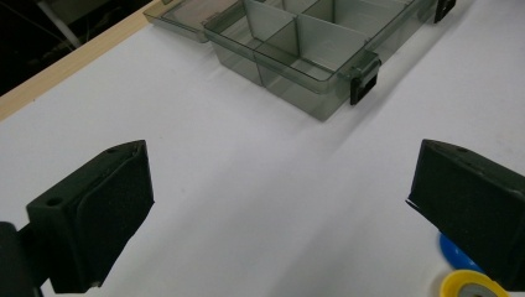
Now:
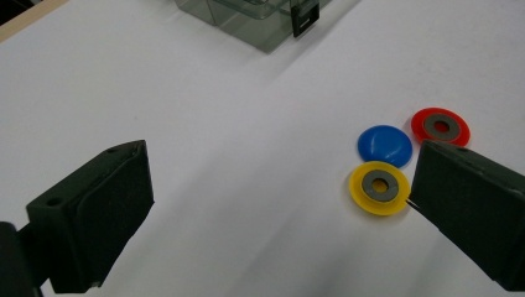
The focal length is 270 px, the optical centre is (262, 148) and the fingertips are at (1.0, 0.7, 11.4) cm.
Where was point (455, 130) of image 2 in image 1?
out of view
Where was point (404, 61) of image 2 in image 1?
[478, 138]
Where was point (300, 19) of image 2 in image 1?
[360, 89]
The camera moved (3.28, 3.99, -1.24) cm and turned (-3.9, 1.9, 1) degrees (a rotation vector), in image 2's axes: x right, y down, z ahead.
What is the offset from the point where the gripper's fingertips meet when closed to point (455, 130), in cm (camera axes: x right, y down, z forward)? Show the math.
Same point in image 1: out of view, so can't triangulate
Depth by eye: about 14.4 cm
Right of the camera = (x - centre x) * depth / focal length = (455 - 262) * 14.4 / 270 = 10.3 cm
Down from the camera = (y - centre y) * depth / focal length = (130 - 148) * 14.4 / 270 = -1.0 cm
From the fingertips = (right, down, depth) - fingertips = (10.3, -1.0, 14.4) - (1.0, 0.7, 11.4) = (9.3, -1.7, 3.0) cm
Between the fingers? no
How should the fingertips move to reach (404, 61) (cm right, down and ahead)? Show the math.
Same point in image 1: (478, 138)
Lens distortion: small
With the camera's turn undone = (478, 138) rotated by (3.9, -1.9, -1) degrees = (464, 116)
Disparity in x = 464 - 404 = 60 px
Pixels from centre = 464 - 262 = 202 px
Depth = (focal length * move right - pixels from centre * move ahead) / disparity = (270 * 3.28 - 202 * (-1.24)) / 60 = (885.6 - (-250.48)) / 60 = 1136.08 / 60 = 18.9 cm
Right of the camera = (x - centre x) * depth / focal length = (404 - 262) * 18.9 / 270 = 9.9 cm
Down from the camera = (y - centre y) * depth / focal length = (61 - 148) * 18.9 / 270 = -6.1 cm
From the fingertips = (right, down, depth) - fingertips = (9.9, -6.1, 18.9) - (1.0, 0.7, 11.4) = (8.9, -6.8, 7.5) cm
Between the fingers? no
